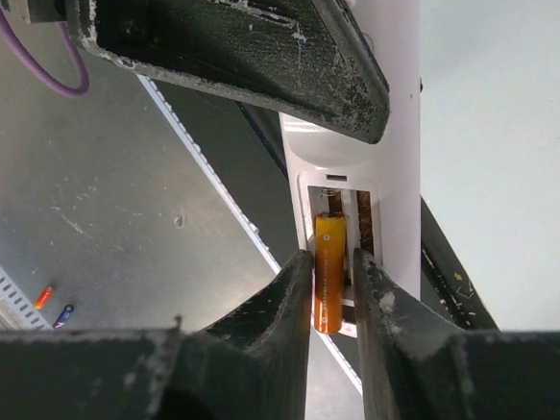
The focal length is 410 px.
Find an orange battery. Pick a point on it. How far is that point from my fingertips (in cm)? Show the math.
Where the fingertips would meet: at (332, 255), depth ≈ 14.9 cm
Orange battery: at (328, 225), depth ≈ 13.4 cm
Forward = object depth − fingertip depth = 13.4 − 14.9 = -1.5 cm
Right of the fingertips ≈ -0.1 cm
Down from the fingertips ≈ -1.1 cm
Distance = √(forward² + right² + down²) = √((-1.5)² + (-0.1)² + (-1.1)²) = 1.9 cm
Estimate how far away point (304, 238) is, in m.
0.14
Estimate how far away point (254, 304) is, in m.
0.09
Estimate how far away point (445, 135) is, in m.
0.31
